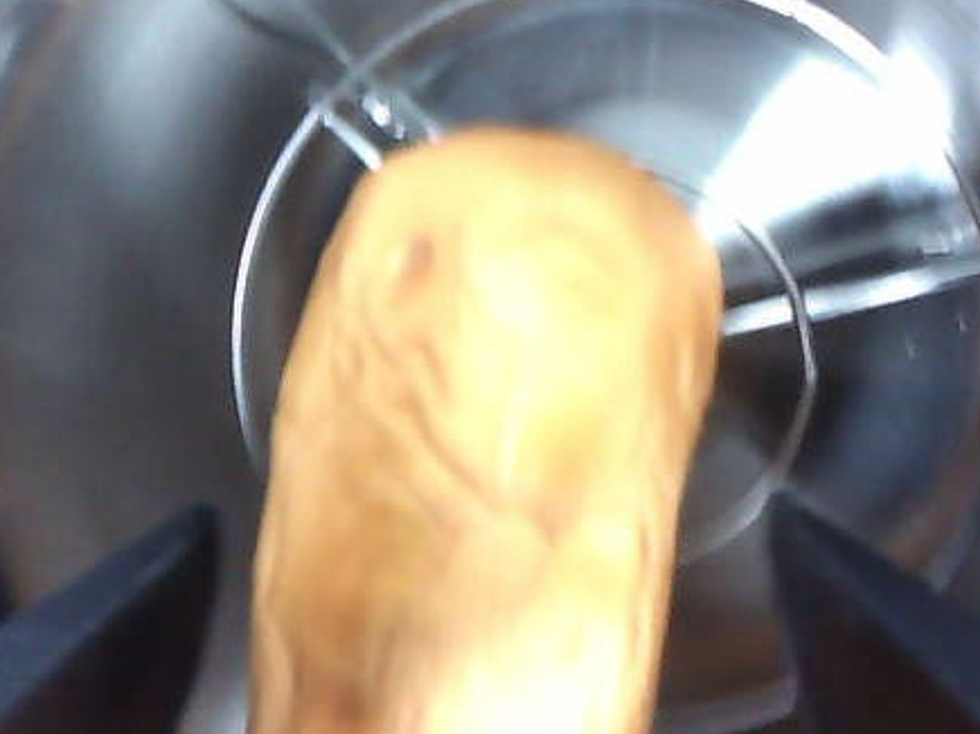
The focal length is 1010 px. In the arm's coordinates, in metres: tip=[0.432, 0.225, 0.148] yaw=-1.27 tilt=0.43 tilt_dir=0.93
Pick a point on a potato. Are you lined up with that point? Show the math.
Potato: pixel (501, 374)
Where the gripper would land: (499, 535)
Error right in the picture ≈ 0.006 m
Error up in the picture ≈ 0.022 m
Picture right, in the arm's axes = (cos(yaw), sin(yaw)) = (cos(-1.27), sin(-1.27)) = (0.296, -0.955)
Picture up, in the arm's axes = (-sin(yaw), cos(yaw)) = (0.955, 0.296)
Move = error right · picture right + error up · picture up = 0.006 · (0.296, -0.955) + 0.022 · (0.955, 0.296) = (0.023, 0.001) m
Goal = tip + move = (0.432, 0.225) + (0.023, 0.001) = (0.455, 0.226) m
Length of the move = √(0.023² + 0.001²) = 0.023 m
Lined up (within 0.02 m)? 0.023 ≥ 0.02, so no
